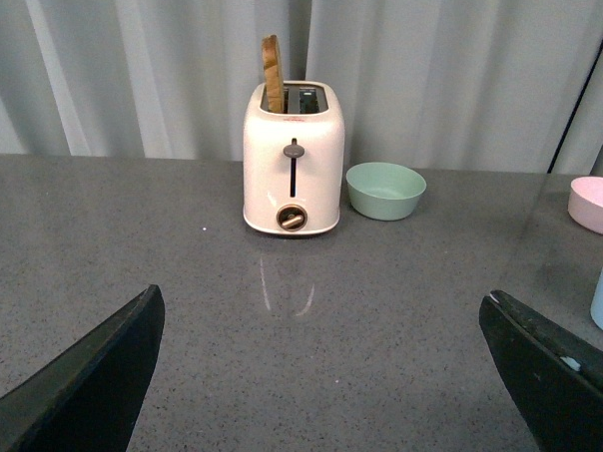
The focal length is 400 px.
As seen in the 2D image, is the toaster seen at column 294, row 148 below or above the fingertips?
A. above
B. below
A

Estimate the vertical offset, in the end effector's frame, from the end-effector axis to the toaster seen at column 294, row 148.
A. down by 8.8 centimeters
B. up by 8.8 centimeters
A

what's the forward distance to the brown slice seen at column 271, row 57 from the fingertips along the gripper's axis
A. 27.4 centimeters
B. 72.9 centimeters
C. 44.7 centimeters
C

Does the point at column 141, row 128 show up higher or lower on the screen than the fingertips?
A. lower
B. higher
B

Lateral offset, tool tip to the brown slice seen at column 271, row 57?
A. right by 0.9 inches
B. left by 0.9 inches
B

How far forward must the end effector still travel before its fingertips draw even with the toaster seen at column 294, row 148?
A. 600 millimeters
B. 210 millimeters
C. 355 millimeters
C

